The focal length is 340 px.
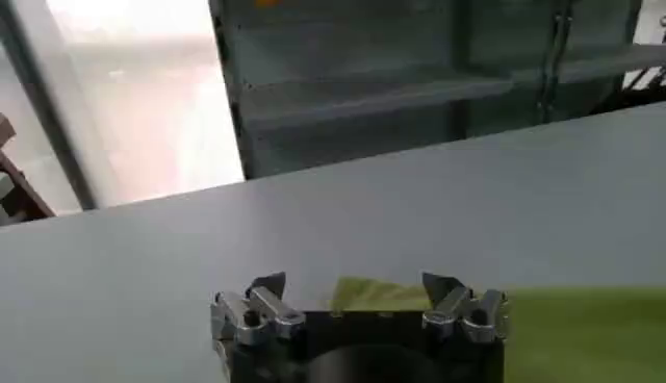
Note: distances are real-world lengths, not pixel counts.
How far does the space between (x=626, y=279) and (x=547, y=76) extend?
3.317ft

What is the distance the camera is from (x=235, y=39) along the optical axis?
3.823ft

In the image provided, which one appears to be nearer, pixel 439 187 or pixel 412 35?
pixel 439 187

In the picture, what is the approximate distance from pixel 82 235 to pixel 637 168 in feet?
2.086

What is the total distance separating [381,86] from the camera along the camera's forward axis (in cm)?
115.8

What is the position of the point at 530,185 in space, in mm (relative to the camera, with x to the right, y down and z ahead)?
(223, -11, 389)

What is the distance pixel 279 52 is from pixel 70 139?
0.922 meters

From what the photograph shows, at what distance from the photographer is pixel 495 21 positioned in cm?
134.7

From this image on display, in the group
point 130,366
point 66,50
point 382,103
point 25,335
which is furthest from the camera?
point 66,50

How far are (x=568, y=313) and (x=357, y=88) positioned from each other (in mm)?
1020

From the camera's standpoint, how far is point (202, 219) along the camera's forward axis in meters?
0.373

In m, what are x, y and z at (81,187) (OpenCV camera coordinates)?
(-1.076, -0.034, 1.451)

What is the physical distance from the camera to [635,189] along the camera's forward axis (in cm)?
36.5

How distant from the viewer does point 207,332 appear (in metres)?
0.239

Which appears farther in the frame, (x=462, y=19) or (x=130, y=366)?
(x=462, y=19)

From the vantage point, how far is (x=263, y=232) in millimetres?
343

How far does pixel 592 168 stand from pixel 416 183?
0.218 meters

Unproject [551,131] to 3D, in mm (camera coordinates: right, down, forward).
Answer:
(341, -101, 536)

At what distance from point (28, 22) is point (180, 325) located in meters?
1.502

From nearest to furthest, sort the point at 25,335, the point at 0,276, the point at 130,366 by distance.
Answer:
1. the point at 130,366
2. the point at 25,335
3. the point at 0,276

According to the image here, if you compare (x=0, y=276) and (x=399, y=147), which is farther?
(x=399, y=147)

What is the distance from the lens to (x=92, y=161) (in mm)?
1422

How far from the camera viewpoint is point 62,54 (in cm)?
124.4
